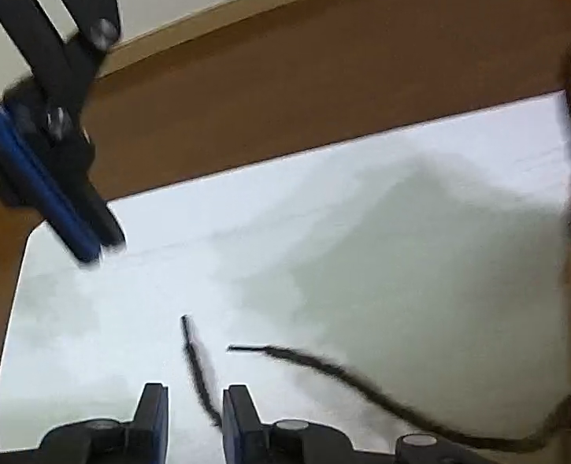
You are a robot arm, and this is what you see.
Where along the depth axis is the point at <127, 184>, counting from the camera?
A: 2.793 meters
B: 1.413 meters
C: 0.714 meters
B
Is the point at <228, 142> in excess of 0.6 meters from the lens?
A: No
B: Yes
B
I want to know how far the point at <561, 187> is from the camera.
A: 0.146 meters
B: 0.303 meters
B
